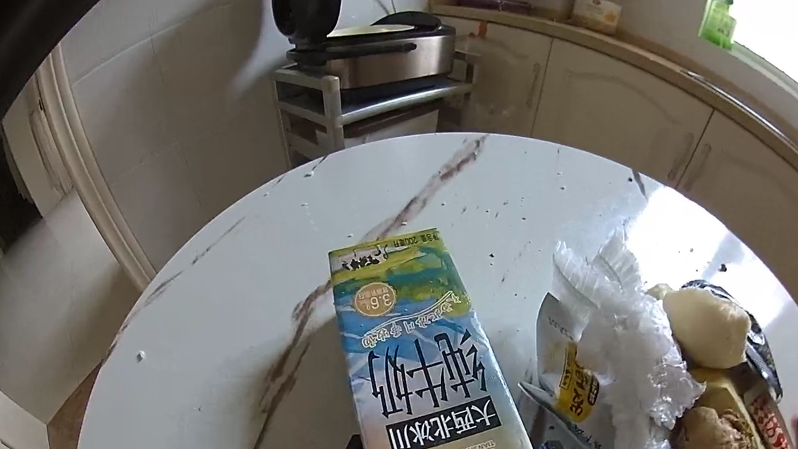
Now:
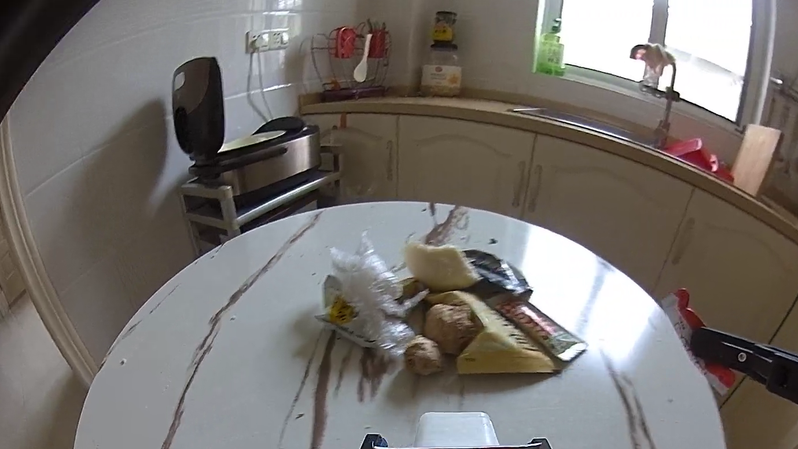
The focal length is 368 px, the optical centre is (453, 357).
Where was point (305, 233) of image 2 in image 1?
[462, 168]
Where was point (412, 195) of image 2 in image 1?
[554, 132]
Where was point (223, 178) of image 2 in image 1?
[329, 67]
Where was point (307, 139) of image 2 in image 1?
[439, 40]
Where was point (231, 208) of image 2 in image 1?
[335, 102]
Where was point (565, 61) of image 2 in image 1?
[734, 37]
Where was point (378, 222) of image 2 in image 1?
[570, 181]
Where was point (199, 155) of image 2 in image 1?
[302, 38]
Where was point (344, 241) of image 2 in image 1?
[527, 201]
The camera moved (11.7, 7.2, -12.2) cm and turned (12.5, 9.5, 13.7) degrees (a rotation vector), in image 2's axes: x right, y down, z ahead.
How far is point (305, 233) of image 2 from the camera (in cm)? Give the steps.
Same point in image 1: (462, 168)
Lens distortion: too large to triangulate
Depth by eye ≈ 41.9 cm
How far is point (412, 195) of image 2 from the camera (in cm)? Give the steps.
Same point in image 1: (554, 132)
Lens distortion: too large to triangulate
Depth by eye ≈ 107.4 cm
